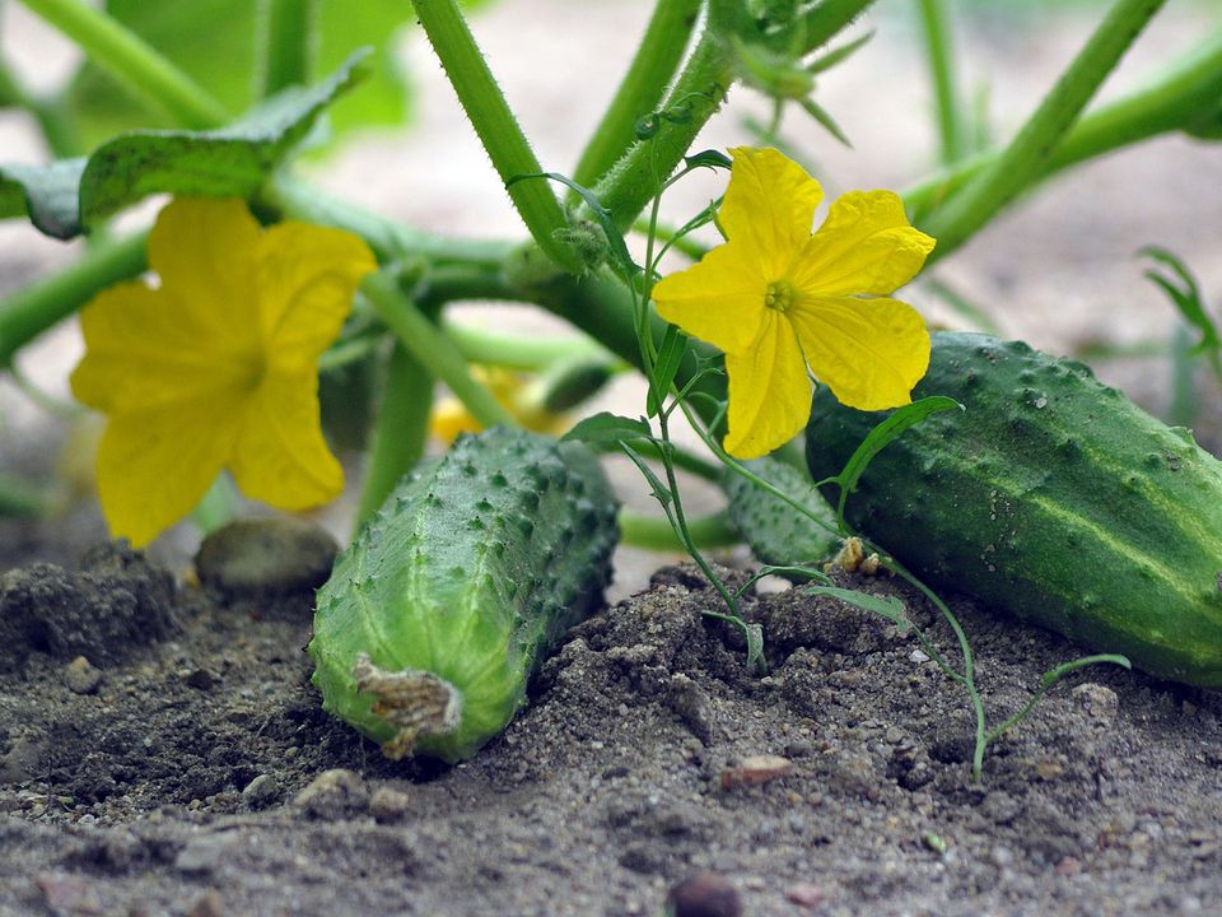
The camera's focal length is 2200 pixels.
Which one is farther, camera-wise: point (726, 713) or the small pebble at pixel (266, 555)?
the small pebble at pixel (266, 555)

In this picture, how far from the camera is the yellow cucumber flower at pixel (217, 364)? No need to be exact.
37 centimeters

What's the camera's distance to the tiny cucumber fruit at pixel (462, 591)? No need to be exact.
29 centimeters

In the actual world, the small pebble at pixel (266, 555) is how far from the yellow cucumber flower at pixel (217, 364)? No need to be exact.
4 centimeters

Quick one: depth of point (284, 355)? No need to be exact.
35 centimeters

Let me know the depth of point (341, 696). No need to be exact.
29 centimeters

Can you tell how far point (833, 753) is from the camera? No need to be exact.
29 centimeters

how far the tiny cucumber fruit at pixel (462, 591) from point (284, 355)
No need to be exact.
8 centimeters

